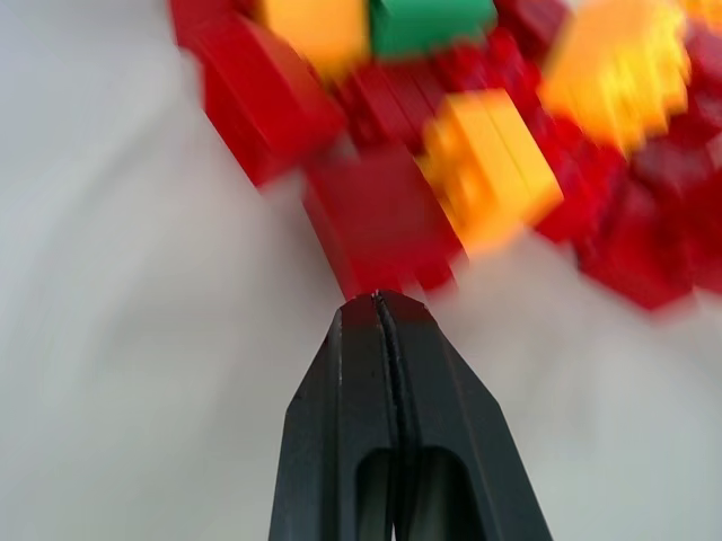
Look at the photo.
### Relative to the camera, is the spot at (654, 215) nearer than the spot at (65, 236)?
no

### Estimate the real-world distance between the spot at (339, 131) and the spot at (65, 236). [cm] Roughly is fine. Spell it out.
nine centimetres

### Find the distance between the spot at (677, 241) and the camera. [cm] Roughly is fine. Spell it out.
fifteen centimetres

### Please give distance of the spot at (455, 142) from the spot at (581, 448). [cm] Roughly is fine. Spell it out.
ten centimetres

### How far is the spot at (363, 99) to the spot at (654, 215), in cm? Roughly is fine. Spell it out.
eleven centimetres

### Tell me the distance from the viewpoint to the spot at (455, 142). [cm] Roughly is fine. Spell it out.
thirteen centimetres

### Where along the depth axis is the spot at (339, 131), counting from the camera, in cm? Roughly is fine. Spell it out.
thirteen centimetres

